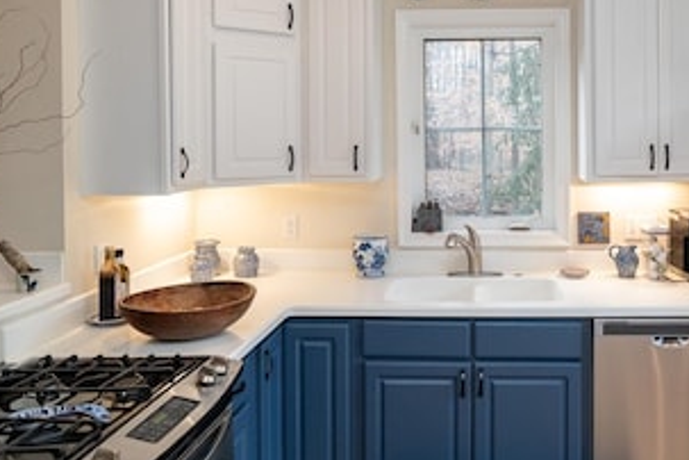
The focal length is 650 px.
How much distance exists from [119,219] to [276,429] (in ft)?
3.24

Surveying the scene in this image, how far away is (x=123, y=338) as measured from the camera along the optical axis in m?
2.37

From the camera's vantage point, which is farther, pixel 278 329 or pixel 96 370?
pixel 278 329

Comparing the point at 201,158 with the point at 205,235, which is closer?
the point at 201,158

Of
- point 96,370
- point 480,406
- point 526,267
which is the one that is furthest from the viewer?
point 526,267

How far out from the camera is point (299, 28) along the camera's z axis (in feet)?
9.27

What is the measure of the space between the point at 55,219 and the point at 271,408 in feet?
3.24

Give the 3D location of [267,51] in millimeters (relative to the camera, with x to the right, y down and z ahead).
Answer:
(-303, -751, 2741)

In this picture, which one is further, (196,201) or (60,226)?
(196,201)

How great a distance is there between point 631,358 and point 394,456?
99 cm

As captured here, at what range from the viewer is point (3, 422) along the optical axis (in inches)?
68.2

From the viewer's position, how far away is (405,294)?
294 cm

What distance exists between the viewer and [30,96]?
7.71 ft

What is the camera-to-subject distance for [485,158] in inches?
122

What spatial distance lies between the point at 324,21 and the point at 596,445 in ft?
6.78

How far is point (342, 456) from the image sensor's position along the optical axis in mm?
2688

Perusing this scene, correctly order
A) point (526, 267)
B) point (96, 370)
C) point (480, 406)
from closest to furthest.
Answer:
point (96, 370), point (480, 406), point (526, 267)

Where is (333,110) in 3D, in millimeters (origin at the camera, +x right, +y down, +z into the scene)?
(-34, -533, 2877)

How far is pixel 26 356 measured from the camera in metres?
2.24

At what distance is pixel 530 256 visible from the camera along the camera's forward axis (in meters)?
2.99

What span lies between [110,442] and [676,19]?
246cm

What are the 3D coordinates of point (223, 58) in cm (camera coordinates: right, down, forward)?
(-45, -68, 262)

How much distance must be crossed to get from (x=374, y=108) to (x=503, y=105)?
668 millimetres
